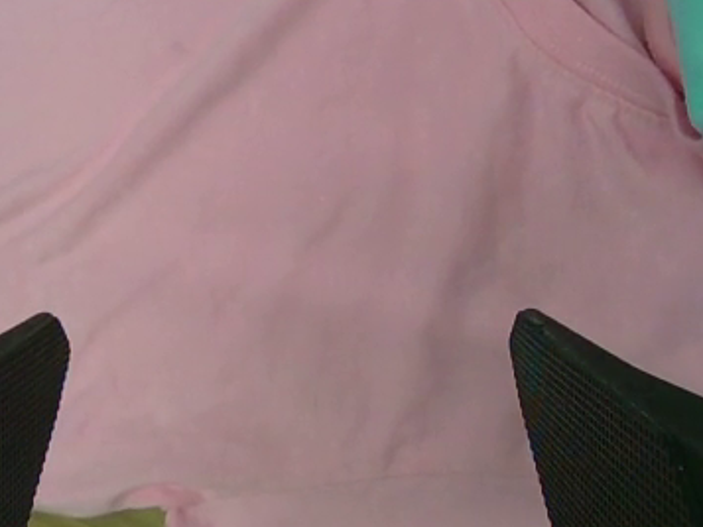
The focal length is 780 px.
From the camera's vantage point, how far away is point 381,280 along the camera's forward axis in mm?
276

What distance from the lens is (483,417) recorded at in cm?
26.2

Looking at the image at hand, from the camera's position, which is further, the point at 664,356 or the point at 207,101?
the point at 207,101

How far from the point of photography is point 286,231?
0.291m

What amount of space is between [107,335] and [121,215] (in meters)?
0.051

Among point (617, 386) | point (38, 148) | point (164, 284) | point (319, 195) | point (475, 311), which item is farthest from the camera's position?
point (38, 148)

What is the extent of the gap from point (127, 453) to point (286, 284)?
103 mm

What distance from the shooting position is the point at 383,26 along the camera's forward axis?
27.5cm

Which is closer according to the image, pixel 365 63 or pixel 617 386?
pixel 617 386

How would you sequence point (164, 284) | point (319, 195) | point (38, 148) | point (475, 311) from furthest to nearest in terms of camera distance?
point (38, 148)
point (164, 284)
point (319, 195)
point (475, 311)

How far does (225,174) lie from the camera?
11.87 inches

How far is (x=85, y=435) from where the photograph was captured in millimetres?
330

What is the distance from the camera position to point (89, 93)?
1.089ft

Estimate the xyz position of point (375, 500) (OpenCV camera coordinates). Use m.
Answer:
(0.008, 0.084, 0.279)

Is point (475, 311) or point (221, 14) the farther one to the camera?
point (221, 14)

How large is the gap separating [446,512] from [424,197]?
0.108 meters

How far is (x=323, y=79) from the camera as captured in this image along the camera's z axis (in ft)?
0.932

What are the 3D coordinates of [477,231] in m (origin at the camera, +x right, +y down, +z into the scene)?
(0.042, -0.011, 0.262)

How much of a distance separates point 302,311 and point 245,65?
3.88 inches

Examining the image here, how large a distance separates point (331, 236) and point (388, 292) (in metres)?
0.030

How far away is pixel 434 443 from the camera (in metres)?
0.269

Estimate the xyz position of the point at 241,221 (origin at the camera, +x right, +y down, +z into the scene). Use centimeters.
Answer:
(-4.3, -1.7, 29.9)
